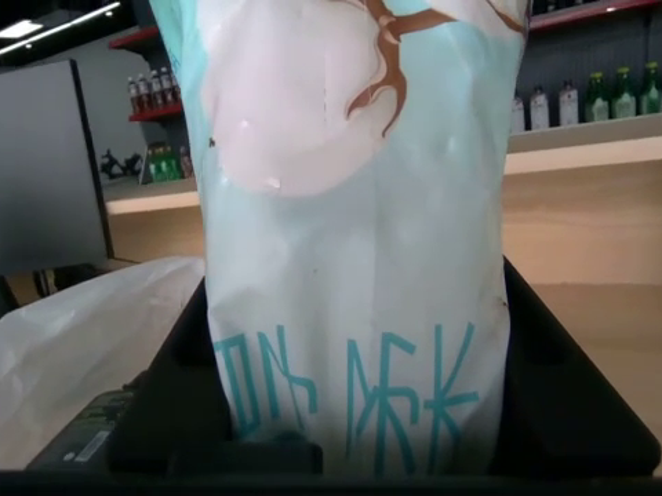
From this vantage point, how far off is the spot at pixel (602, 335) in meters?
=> 0.397 meters from the camera.
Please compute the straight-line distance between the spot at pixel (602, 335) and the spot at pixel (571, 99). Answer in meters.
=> Just about 1.414 meters.
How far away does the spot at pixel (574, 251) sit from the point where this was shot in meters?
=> Roughly 0.480 meters.
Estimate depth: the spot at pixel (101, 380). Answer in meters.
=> 0.441 meters.
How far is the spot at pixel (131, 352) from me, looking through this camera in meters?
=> Its depth is about 0.443 meters.
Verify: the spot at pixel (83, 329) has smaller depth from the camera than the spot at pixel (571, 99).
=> yep
